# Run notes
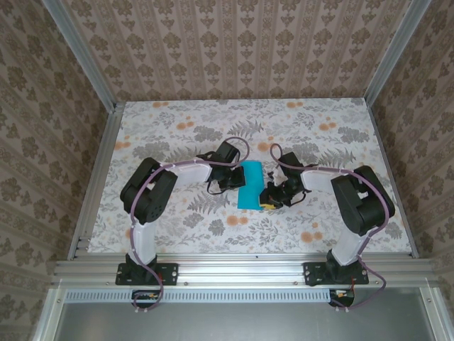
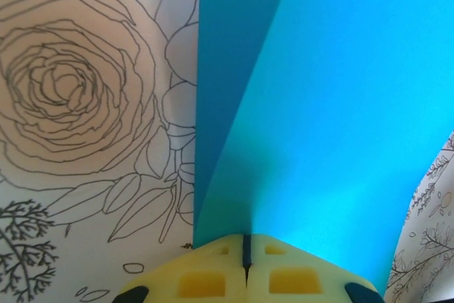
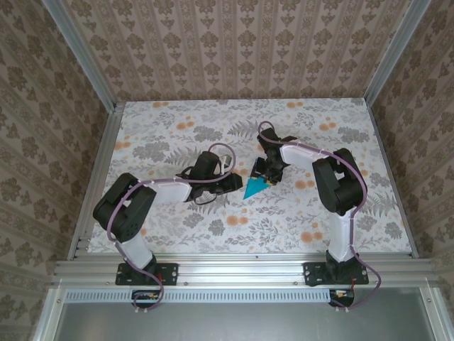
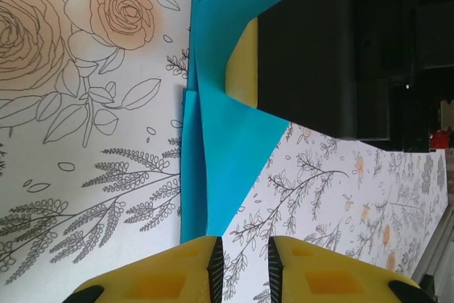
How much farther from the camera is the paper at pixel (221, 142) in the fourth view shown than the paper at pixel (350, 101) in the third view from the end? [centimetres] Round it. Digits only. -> 6
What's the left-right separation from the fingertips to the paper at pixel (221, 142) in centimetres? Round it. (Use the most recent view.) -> left: 1
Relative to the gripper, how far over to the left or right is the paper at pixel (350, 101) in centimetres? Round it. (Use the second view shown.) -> right: 3
